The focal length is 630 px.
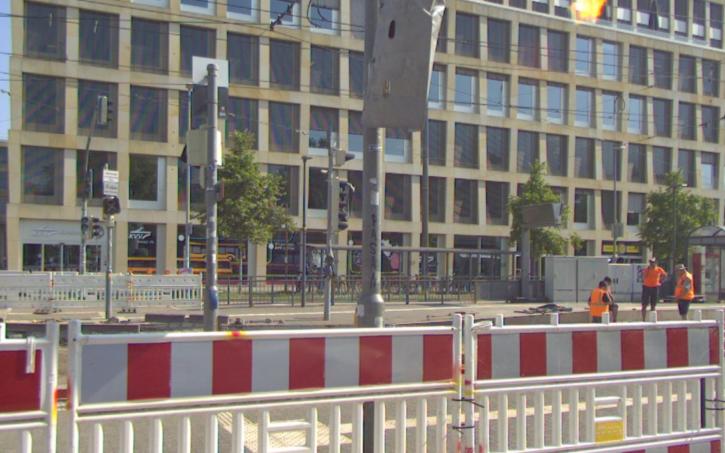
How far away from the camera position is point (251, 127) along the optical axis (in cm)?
3784

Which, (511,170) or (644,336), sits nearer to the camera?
(644,336)

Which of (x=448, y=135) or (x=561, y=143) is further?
(x=561, y=143)

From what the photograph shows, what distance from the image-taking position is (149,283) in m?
18.1

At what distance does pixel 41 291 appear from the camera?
55.2ft

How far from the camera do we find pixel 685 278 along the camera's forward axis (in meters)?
17.9

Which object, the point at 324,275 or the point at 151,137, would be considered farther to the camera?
the point at 151,137

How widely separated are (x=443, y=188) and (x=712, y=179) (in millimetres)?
27132

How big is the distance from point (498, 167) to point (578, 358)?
4328cm

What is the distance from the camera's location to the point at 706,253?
90.3ft

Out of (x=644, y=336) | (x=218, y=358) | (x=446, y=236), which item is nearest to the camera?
(x=644, y=336)

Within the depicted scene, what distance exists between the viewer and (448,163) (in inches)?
1740

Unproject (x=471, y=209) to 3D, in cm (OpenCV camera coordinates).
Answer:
(753, -110, 4545)

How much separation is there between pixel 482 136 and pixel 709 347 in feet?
138

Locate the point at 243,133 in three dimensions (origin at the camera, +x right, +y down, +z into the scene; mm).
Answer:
(-5891, -4404, 30705)

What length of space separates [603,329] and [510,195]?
43635mm

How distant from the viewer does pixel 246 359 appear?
1277 cm

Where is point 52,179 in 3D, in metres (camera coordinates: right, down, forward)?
(-16.71, -2.45, 32.35)

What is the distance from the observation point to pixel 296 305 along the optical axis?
1923cm

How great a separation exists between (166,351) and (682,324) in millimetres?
11384

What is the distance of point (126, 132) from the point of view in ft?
113

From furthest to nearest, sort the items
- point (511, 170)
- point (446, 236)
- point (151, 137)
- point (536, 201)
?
point (511, 170), point (446, 236), point (536, 201), point (151, 137)

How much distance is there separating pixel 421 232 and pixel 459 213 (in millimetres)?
8462
